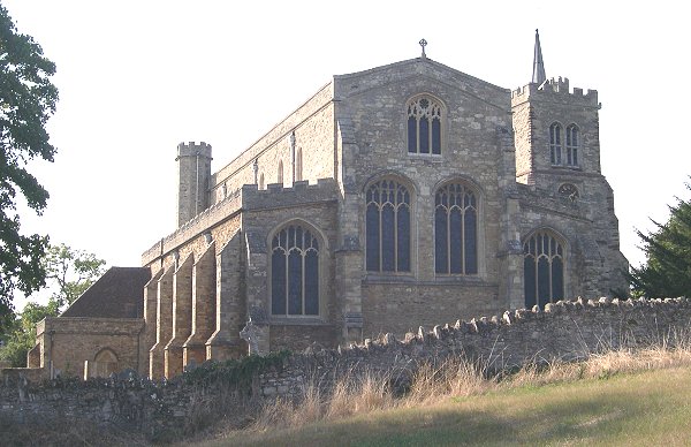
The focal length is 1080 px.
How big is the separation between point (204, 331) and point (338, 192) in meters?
6.77

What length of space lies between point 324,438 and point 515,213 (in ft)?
68.2

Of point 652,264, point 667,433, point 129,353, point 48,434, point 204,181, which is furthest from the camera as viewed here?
point 204,181

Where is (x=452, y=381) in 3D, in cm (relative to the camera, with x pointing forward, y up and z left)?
(2030, -299, -201)

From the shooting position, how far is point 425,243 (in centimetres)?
3572

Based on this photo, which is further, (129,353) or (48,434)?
(129,353)

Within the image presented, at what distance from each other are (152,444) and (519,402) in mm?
7383

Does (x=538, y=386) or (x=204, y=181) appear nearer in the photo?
(x=538, y=386)

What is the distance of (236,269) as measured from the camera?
34.7 m

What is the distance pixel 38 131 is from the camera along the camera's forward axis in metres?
23.7

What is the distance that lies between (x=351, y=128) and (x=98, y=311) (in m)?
16.6

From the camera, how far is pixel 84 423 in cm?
2072

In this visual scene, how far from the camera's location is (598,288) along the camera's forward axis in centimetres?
3772

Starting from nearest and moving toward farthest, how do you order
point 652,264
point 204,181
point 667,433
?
point 667,433 → point 652,264 → point 204,181

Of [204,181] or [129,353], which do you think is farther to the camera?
[204,181]

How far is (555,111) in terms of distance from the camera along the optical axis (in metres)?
52.9

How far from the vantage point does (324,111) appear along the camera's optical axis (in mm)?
36906

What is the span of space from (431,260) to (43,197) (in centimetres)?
1526

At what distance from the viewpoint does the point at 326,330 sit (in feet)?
113

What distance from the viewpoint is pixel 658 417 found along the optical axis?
1425 centimetres

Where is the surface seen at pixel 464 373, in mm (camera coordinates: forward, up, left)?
(20281, -2832, -2246)

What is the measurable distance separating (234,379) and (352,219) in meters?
13.5

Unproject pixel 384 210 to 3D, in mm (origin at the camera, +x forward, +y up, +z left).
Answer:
(35750, 440, -1282)
